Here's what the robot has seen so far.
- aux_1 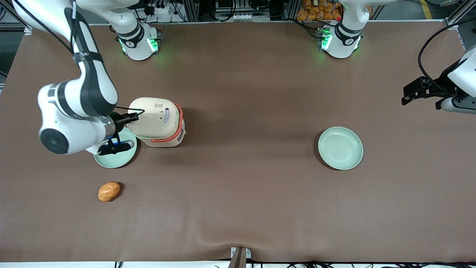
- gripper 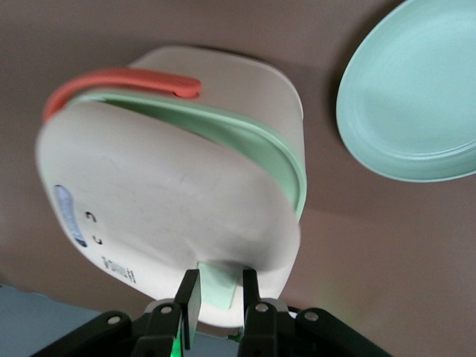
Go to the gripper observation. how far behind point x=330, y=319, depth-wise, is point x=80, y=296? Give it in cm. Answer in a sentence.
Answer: The depth offset of point x=80, y=296 relative to point x=330, y=319 is 62.9 centimetres.
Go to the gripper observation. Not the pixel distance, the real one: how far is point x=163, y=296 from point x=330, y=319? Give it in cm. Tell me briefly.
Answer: Straight-line distance, point x=163, y=296 to point x=330, y=319: 13.4 centimetres.
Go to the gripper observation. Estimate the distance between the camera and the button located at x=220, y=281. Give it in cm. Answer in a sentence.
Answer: The button located at x=220, y=281 appears at a camera distance of 16.0 centimetres.
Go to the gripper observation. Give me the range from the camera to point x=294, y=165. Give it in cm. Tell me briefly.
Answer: From the lens, point x=294, y=165 is about 18.2 centimetres away.
